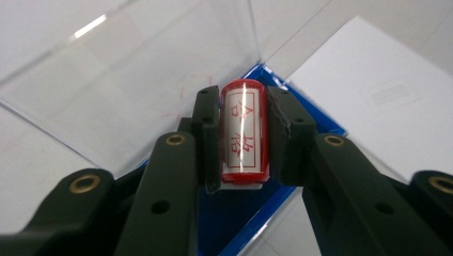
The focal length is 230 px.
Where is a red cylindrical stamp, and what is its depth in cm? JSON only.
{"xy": [244, 154], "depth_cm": 10.0}
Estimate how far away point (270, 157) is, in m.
0.103
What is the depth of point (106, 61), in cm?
20.3
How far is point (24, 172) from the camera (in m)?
0.170
